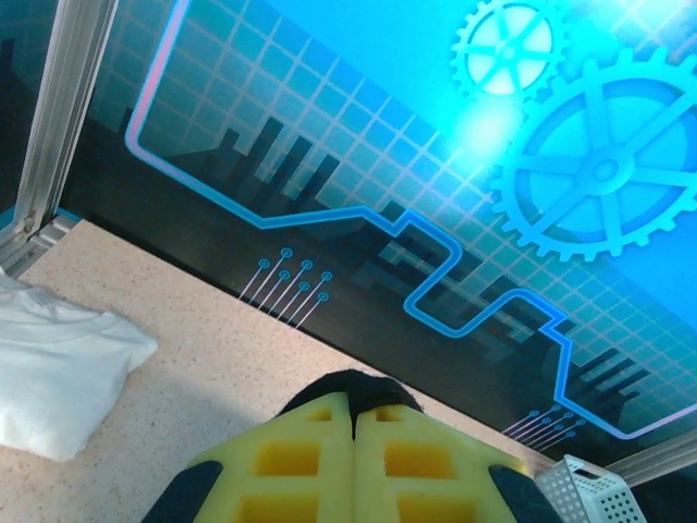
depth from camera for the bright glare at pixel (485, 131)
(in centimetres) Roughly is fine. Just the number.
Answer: 52
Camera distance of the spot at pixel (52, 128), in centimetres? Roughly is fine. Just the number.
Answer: 53
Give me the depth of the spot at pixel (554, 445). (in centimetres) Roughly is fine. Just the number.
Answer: 89
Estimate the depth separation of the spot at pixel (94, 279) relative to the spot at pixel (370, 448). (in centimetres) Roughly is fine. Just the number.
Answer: 50
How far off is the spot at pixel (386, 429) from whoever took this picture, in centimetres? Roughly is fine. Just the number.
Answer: 7
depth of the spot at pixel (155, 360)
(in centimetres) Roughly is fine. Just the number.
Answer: 54
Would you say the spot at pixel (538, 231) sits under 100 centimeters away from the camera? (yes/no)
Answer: Yes
